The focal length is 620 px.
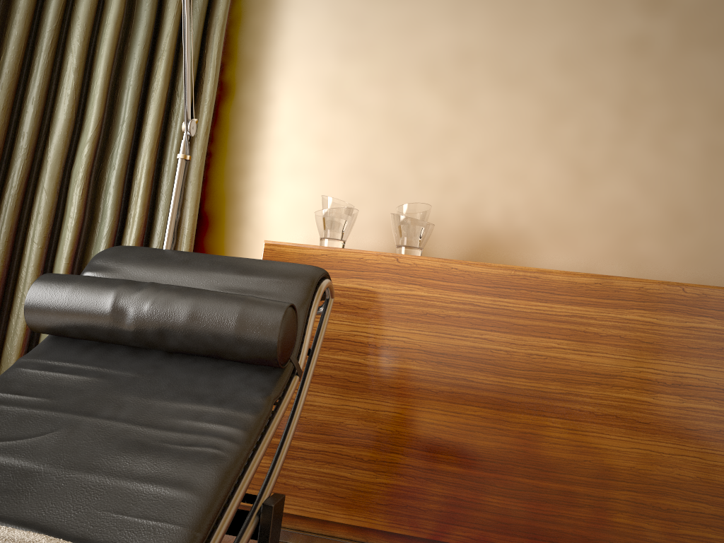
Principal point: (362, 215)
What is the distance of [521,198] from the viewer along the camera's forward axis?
2.36m

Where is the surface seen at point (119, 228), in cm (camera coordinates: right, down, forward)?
(-87, 5, 224)

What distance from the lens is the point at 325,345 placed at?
194cm

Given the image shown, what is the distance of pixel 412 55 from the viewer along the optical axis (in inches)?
100.0

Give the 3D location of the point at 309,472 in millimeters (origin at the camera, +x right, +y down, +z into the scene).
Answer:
(-159, 776, 1883)

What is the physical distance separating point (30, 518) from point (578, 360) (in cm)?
144

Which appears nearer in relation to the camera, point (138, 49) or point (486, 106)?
point (138, 49)

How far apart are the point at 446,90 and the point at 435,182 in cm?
38

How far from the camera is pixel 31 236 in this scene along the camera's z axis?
6.81ft

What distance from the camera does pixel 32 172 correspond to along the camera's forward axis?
2.14 m

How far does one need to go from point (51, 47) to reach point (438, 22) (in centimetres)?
145

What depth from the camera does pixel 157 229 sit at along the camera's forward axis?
2.24m

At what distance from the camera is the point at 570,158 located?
236cm

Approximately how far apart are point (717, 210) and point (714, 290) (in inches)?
22.6

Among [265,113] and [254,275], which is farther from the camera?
[265,113]

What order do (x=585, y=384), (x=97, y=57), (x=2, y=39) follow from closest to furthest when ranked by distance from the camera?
(x=585, y=384), (x=2, y=39), (x=97, y=57)

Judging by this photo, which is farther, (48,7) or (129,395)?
(48,7)

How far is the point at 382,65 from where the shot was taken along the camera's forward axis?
2.55 m

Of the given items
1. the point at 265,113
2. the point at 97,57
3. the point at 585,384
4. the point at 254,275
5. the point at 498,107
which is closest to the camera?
the point at 254,275

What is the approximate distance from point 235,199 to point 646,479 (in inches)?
68.3

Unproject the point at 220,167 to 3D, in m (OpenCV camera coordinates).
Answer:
(-0.58, -0.20, 2.59)

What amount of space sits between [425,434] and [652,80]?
5.12ft

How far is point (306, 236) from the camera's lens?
2475 millimetres
